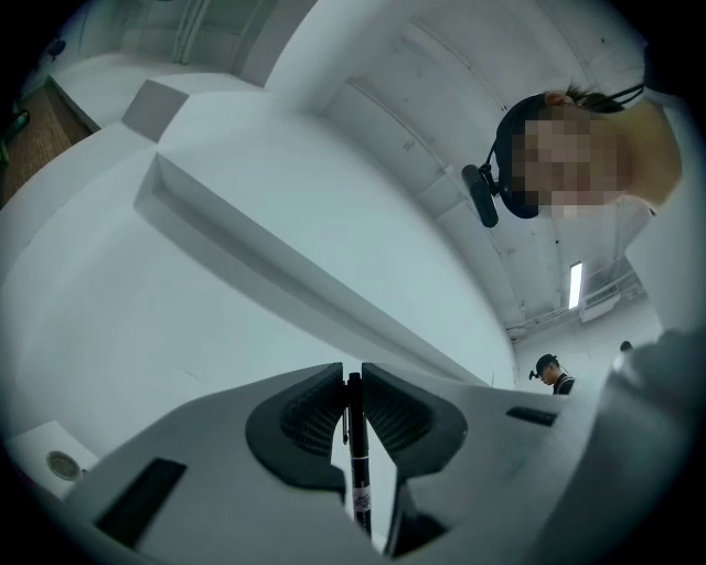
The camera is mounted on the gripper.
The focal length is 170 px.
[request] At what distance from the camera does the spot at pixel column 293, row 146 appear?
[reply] 740 mm
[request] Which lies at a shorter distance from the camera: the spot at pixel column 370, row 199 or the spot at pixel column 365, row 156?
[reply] The spot at pixel column 370, row 199
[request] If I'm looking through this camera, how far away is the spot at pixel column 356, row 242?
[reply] 698 mm
